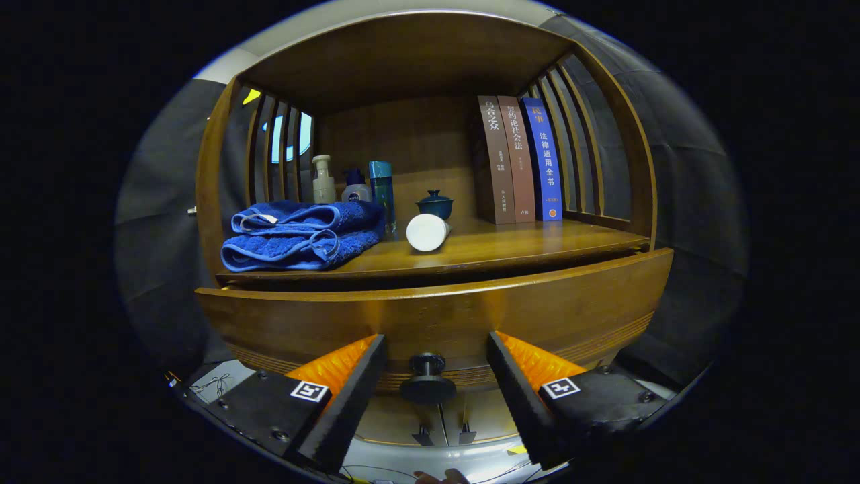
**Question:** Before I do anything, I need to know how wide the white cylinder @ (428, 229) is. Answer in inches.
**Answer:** The white cylinder @ (428, 229): about 1.5 inches.

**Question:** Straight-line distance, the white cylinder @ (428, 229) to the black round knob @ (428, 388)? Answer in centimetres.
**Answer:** Close to 14.9 centimetres.

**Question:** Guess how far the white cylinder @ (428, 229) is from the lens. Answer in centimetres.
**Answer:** 19.9 centimetres or so.

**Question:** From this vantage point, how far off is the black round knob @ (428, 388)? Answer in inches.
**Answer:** I'd say 4.0 inches.

